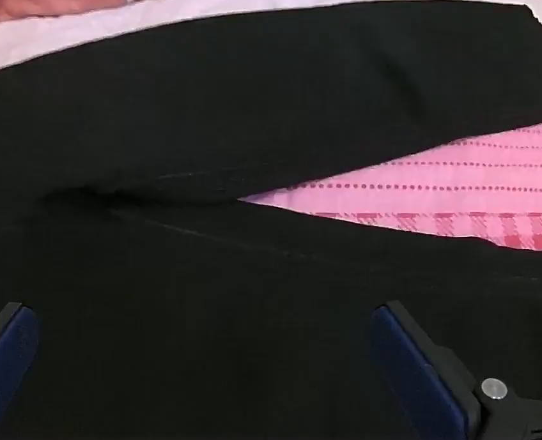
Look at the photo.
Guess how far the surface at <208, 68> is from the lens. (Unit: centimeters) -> Maybe 30.0 centimetres.
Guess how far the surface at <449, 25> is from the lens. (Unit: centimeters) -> Maybe 33.5 centimetres.
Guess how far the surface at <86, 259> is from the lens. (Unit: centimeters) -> Maybe 20.2 centimetres.
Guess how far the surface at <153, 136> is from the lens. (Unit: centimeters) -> Maybe 26.1 centimetres.
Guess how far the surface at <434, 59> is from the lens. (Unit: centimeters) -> Maybe 30.9 centimetres.
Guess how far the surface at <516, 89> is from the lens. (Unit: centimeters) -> Maybe 29.3 centimetres.
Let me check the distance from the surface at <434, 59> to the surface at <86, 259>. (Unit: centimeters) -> They're about 31.8 centimetres apart.
